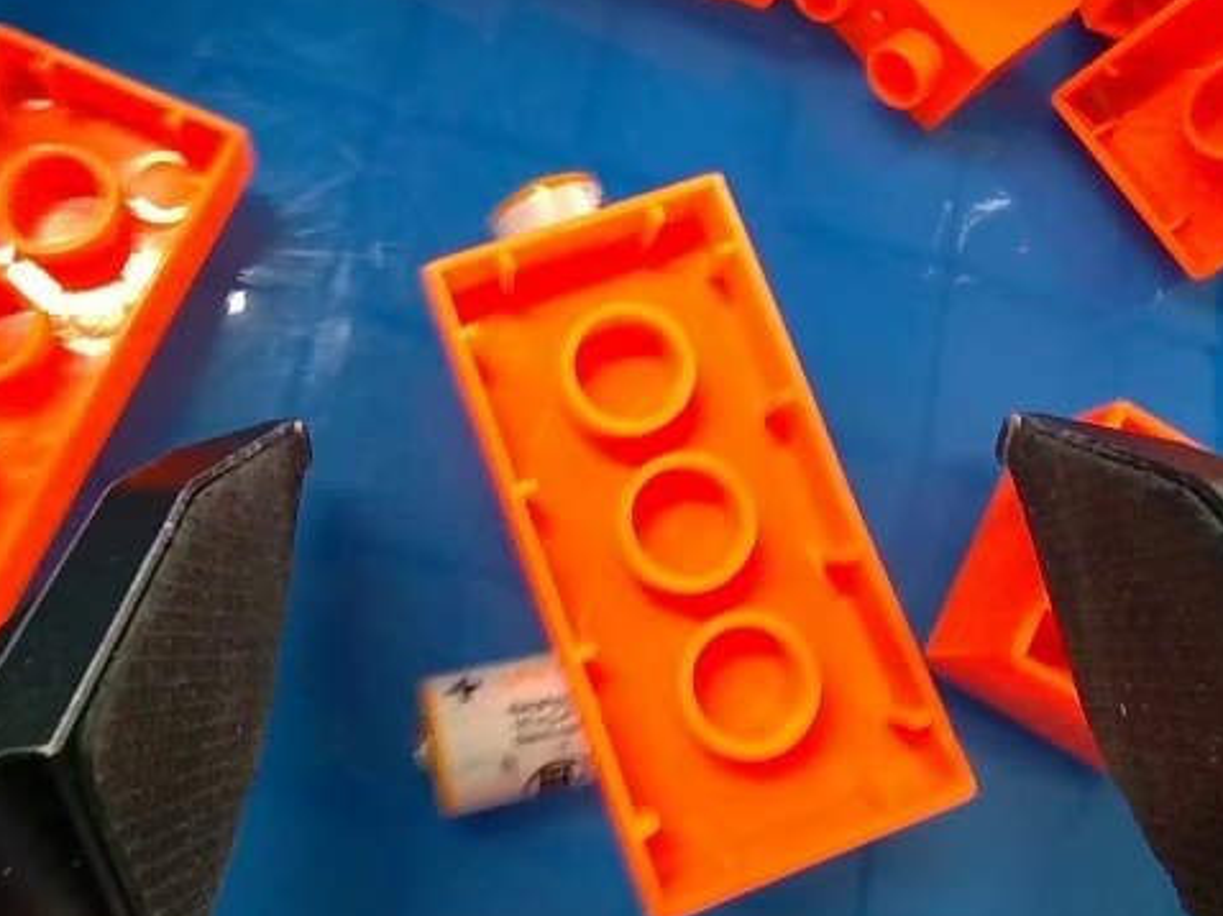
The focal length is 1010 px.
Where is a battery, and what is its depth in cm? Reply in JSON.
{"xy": [500, 743], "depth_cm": 10.1}
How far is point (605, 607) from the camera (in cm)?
9.3
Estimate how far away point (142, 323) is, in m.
0.104
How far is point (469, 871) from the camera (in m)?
0.105
